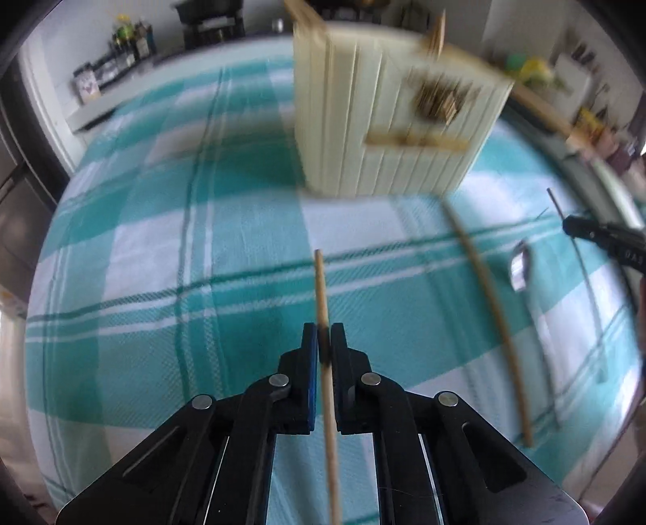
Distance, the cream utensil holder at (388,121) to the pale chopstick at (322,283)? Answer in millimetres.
Approximately 112 millimeters
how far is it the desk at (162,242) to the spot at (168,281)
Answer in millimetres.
Approximately 38 millimeters
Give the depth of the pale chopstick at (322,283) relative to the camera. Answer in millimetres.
Approximately 148 millimeters
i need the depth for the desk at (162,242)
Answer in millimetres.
Approximately 173 millimeters
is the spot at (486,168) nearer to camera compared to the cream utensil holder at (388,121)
No
